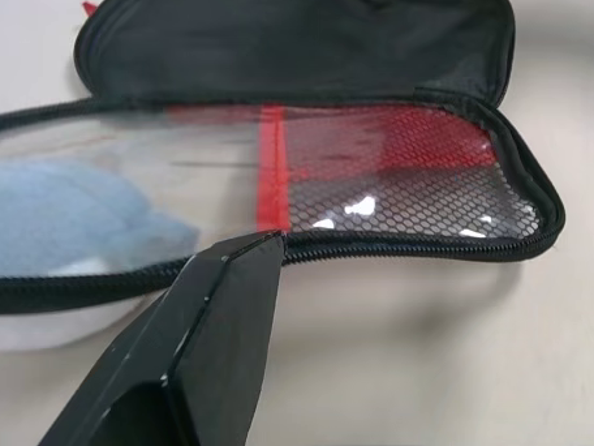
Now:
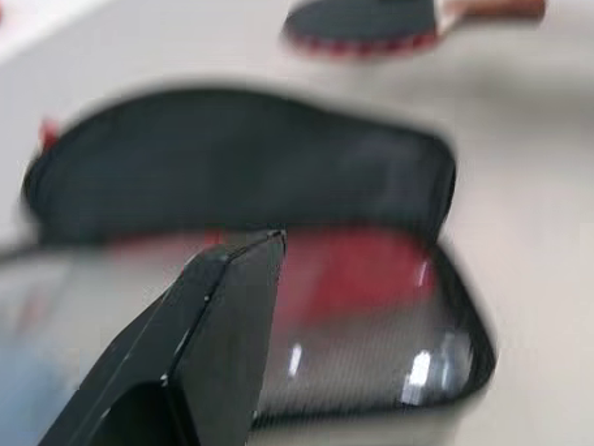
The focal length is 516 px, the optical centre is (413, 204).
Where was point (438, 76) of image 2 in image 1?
out of view
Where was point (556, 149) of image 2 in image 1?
out of view
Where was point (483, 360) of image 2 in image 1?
[551, 218]
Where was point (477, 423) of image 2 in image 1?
[540, 276]
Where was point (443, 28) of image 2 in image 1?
out of view
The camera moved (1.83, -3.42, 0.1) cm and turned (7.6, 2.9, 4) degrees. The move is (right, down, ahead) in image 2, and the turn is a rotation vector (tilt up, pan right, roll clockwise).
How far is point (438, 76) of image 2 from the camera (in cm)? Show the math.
In image 1: out of view, so can't triangulate
Depth by eye ~ 41.6 cm
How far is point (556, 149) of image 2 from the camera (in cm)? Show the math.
In image 1: out of view, so can't triangulate
Depth by eye ~ 33.8 cm
